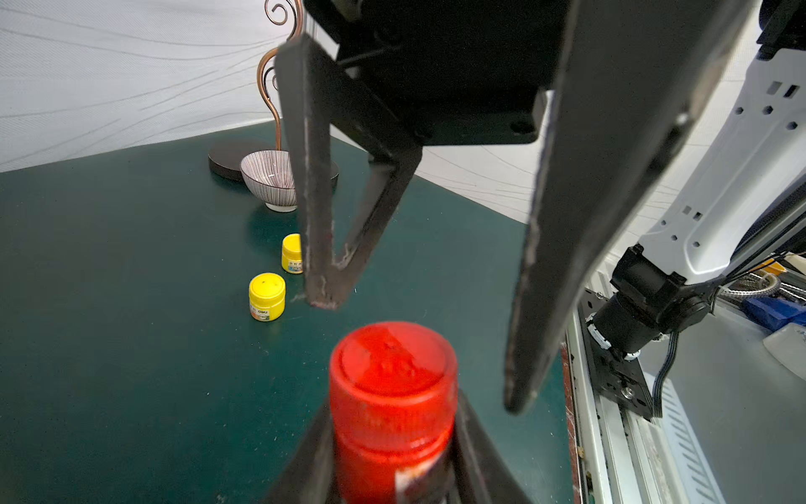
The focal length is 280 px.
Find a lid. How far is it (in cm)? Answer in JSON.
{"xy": [267, 286], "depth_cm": 27.5}
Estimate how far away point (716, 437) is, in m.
0.326
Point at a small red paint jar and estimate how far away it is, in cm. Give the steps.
Location: (393, 363)
Edges: (331, 413), (455, 413)
Size in pixels = 455 - 331 = 124 px
Physical size: about 3.2 cm
Depth = focal length * physical size / size in pixels = 280 * 3.2 / 124 = 7.2 cm
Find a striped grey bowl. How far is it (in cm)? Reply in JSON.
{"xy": [267, 165], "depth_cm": 43.8}
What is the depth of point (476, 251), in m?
0.489
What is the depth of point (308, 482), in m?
0.065
